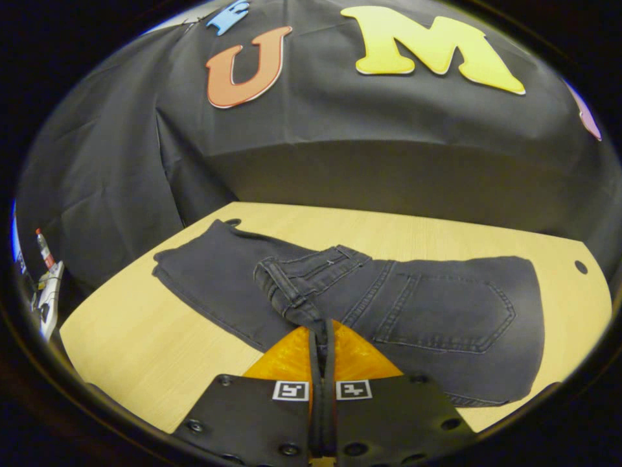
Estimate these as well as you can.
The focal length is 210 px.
[request] Which is further off, the jeans @ (422, 318) or the surface at (307, 120)? Tell me briefly.
[reply] The farther one is the surface at (307, 120).
[request] Where along the depth axis is the surface at (497, 251), counting from the camera? Report lengths in cm. Tell me briefly.
[reply] 26.2 cm from the camera.
[request] So is the surface at (397, 115) further from the camera than 41 cm, would you say?
[reply] nope
[request] For this image, is the camera closer to the surface at (411, 285) or not, when compared with the surface at (464, 337)?
[reply] nope
